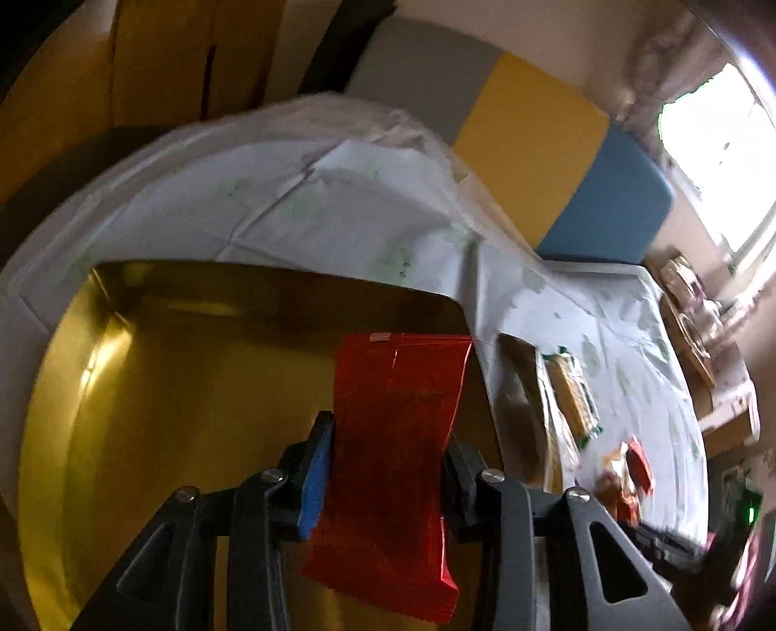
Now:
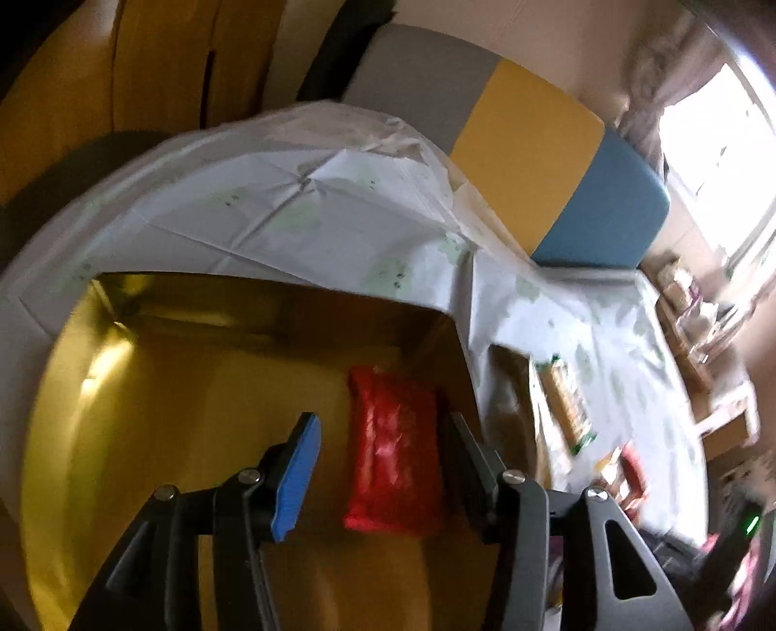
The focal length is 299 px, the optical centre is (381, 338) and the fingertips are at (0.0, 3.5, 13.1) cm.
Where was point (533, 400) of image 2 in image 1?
[541, 392]
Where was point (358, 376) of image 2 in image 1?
[366, 364]
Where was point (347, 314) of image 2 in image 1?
[353, 301]
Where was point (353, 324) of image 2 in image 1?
[360, 311]
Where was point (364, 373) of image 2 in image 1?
[372, 360]
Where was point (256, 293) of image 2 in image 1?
[260, 280]
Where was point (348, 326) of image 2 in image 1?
[355, 314]
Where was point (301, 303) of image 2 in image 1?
[307, 290]
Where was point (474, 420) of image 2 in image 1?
[485, 410]
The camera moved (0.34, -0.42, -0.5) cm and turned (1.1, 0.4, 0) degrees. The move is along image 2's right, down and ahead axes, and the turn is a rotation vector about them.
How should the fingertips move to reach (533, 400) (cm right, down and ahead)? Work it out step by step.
Match in image 1: (541, 392)
Lens distortion: too large to triangulate
Depth ≈ 22.2 cm
Right of the camera ≈ 12.7 cm
Down from the camera ≈ 5.2 cm
Offset = (right, down, depth) - fingertips = (12.7, 5.2, 22.2) - (0.0, 3.5, 13.1) = (12.7, 1.7, 9.1) cm
Between the fingers? no
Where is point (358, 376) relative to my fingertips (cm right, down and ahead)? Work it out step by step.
Match in image 1: (366, 364)
Lens distortion: small
Corrected for the turn = (366, 364) rotated by (-1.1, -0.4, 0) degrees = (364, 370)
Disparity in x = 364 - 358 = 6 px, too small to triangulate
Depth ≈ 20.4 cm
Right of the camera = (x - centre x) × depth / focal length = (358 - 381) × 20.4 / 299 = -1.6 cm
Down from the camera = (y - centre y) × depth / focal length = (376 - 338) × 20.4 / 299 = 2.6 cm
Offset = (right, down, depth) - fingertips = (-1.6, 2.6, 20.4) - (0.0, 3.5, 13.1) = (-1.6, -0.9, 7.3) cm
Between the fingers? no
